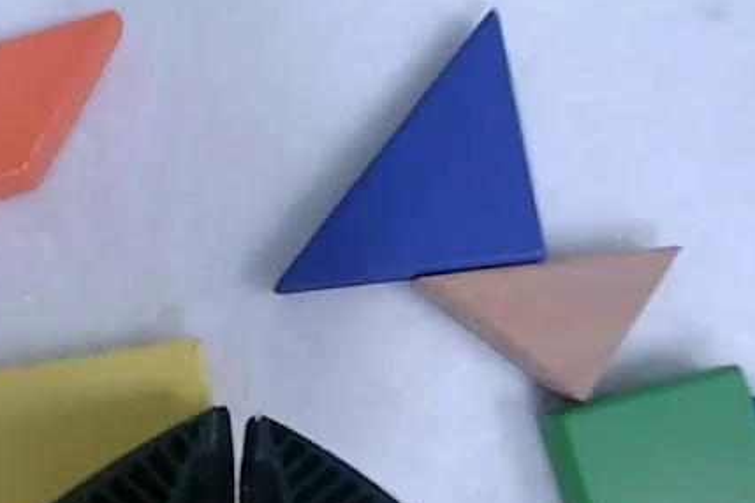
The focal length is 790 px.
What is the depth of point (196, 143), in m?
0.149
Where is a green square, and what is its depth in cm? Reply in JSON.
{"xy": [669, 488], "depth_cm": 14.5}
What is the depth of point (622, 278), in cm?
14.9
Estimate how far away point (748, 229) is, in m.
0.161
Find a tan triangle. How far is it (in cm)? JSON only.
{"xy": [555, 312], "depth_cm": 14.8}
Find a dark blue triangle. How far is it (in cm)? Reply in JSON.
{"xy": [432, 180], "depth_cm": 14.8}
